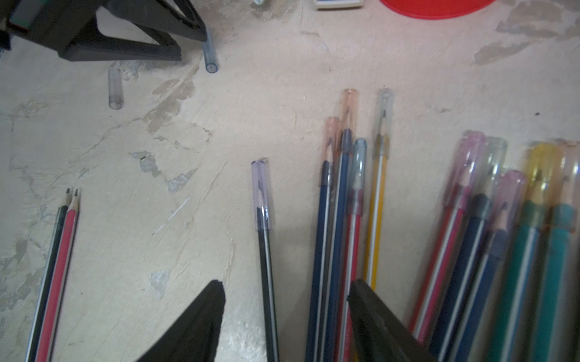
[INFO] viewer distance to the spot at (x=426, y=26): 15.7 cm.
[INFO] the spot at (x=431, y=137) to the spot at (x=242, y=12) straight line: 20.5 cm.
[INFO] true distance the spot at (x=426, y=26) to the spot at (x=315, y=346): 22.3 cm.
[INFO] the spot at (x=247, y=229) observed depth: 14.6 cm.
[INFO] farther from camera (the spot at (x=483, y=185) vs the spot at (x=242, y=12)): The spot at (x=242, y=12).
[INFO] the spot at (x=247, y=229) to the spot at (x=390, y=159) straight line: 10.9 cm.
